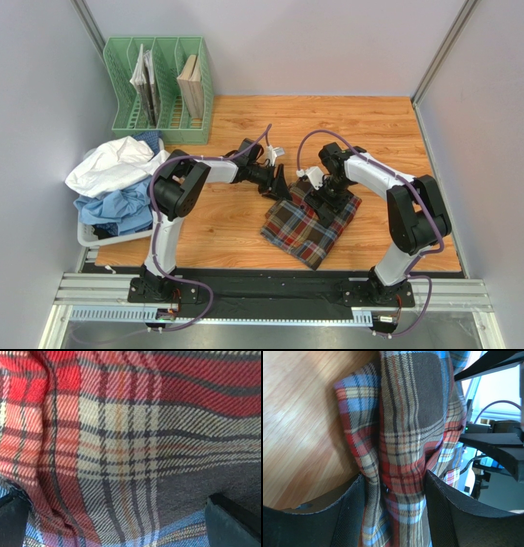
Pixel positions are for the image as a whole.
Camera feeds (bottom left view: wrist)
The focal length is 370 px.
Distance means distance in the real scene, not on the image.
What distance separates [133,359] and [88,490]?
0.056 metres

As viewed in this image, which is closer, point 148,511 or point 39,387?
point 39,387

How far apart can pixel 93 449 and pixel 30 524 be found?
5.6 centimetres

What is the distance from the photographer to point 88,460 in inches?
4.85

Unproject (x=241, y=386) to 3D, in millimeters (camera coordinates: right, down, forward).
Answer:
(28, -16, 96)

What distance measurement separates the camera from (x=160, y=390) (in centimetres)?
10.1

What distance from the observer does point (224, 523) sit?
12.1cm

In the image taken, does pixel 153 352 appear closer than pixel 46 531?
Yes

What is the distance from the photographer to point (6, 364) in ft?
0.353

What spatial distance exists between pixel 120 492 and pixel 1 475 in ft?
0.145

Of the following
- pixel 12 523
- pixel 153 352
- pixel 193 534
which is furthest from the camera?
pixel 193 534

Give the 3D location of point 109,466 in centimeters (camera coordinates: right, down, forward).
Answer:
(-0.7, 0.6, 12.3)

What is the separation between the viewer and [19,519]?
138mm

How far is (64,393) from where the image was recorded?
11.0 cm

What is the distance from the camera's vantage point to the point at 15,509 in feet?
0.434

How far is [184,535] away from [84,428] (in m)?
0.069

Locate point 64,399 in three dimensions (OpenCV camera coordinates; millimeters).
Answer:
(-20, -15, 112)

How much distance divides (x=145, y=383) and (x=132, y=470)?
35 millimetres

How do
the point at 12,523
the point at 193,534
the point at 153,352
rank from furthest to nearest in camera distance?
the point at 193,534 → the point at 12,523 → the point at 153,352

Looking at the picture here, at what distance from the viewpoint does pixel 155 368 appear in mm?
96

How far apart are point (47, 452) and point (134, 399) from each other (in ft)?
0.129

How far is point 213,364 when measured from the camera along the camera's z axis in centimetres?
9.2
